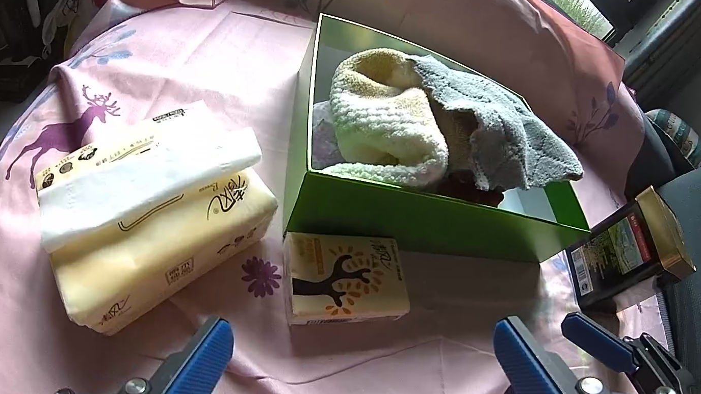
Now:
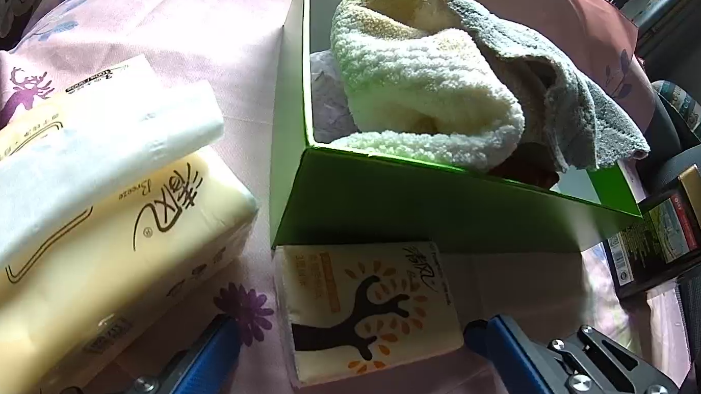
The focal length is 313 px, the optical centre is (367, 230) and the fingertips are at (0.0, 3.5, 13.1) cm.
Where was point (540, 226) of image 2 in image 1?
[476, 233]
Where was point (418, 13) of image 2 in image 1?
[394, 73]
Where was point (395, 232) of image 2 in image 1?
[365, 229]
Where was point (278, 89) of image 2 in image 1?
[292, 126]
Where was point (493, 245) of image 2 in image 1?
[447, 248]
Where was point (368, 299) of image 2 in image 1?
[342, 268]
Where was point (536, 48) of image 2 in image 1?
[481, 98]
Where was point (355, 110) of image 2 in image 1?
[341, 148]
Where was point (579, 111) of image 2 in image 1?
[505, 145]
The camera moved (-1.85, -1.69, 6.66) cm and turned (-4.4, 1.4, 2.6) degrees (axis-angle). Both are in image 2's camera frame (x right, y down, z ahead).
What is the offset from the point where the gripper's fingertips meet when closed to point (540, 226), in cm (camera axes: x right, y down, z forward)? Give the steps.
Match in image 1: (476, 233)
Lens distortion: too large to triangulate
Depth by eye ≈ 15.3 cm
Right of the camera ≈ 9.5 cm
Down from the camera ≈ -0.2 cm
From the fingertips = (right, down, depth) - fingertips = (9.5, -0.2, 15.3) - (0.0, 3.5, 13.1) = (9.5, -3.7, 2.2) cm
Would the fingertips close on that exact spot? no
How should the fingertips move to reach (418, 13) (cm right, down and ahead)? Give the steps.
Match in image 1: (394, 73)
Lens distortion: too large to triangulate
Depth by eye ≈ 13.9 cm
Right of the camera ≈ 2.8 cm
Down from the camera ≈ -11.8 cm
From the fingertips = (right, down, depth) - fingertips = (2.8, -11.8, 13.9) - (0.0, 3.5, 13.1) = (2.8, -15.3, 0.8) cm
Would the fingertips close on that exact spot? no
